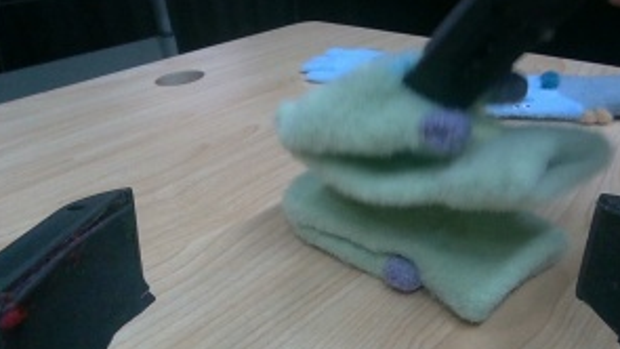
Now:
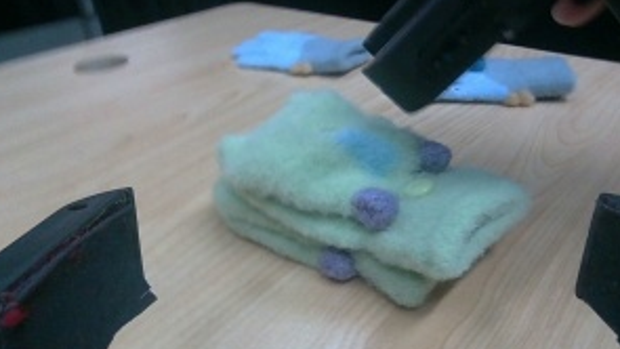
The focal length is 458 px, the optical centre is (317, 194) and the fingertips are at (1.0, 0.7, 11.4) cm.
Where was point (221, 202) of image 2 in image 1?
[291, 210]
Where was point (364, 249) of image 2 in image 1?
[431, 261]
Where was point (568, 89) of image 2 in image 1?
out of view
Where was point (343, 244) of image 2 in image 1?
[409, 256]
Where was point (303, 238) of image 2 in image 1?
[369, 248]
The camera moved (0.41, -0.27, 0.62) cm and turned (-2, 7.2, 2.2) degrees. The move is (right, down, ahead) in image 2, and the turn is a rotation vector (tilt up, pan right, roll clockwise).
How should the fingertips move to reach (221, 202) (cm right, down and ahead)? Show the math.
Same point in image 1: (291, 210)
Lens distortion: small
With the camera's turn undone = (291, 210) rotated by (2, -7.2, -2.2) degrees = (233, 196)
Disparity in x = 233 - 221 = 12 px
Pixels from centre = 233 - 317 = -84 px
Depth = (focal length * move right - pixels from centre * move ahead) / disparity = (458 * 0.41 - (-84) * 0.62) / 12 = (187.78 - (-52.08)) / 12 = 239.86 / 12 = 20.0 cm
Right of the camera = (x - centre x) * depth / focal length = (221 - 317) * 20.0 / 458 = -4.2 cm
Down from the camera = (y - centre y) * depth / focal length = (202 - 194) * 20.0 / 458 = 0.3 cm
Offset = (right, down, depth) - fingertips = (-4.2, 0.3, 20.0) - (1.0, 0.7, 11.4) = (-5.2, -0.4, 8.6) cm
Between the fingers? no
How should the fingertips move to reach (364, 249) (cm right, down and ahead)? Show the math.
Same point in image 1: (431, 261)
Lens distortion: small, but the parallax is too slight for a reliable depth
Estimated depth ≈ 17.1 cm
Right of the camera = (x - centre x) * depth / focal length = (364 - 317) * 17.1 / 458 = 1.8 cm
Down from the camera = (y - centre y) * depth / focal length = (249 - 194) * 17.1 / 458 = 2.1 cm
Offset = (right, down, depth) - fingertips = (1.8, 2.1, 17.1) - (1.0, 0.7, 11.4) = (0.8, 1.4, 5.7) cm
Between the fingers? no
